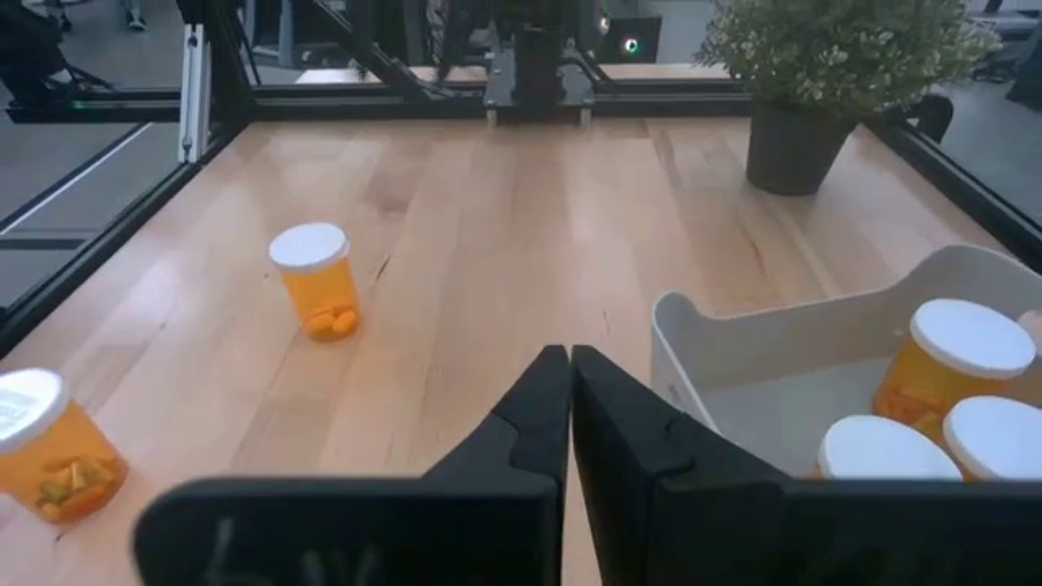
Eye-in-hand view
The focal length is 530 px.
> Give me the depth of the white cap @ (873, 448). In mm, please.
196
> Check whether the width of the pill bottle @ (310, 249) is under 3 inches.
yes
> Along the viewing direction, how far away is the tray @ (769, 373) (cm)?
30.7
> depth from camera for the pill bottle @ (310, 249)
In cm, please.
31.6
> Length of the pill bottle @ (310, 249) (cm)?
7.6
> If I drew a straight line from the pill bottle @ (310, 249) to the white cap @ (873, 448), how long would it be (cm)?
29.8
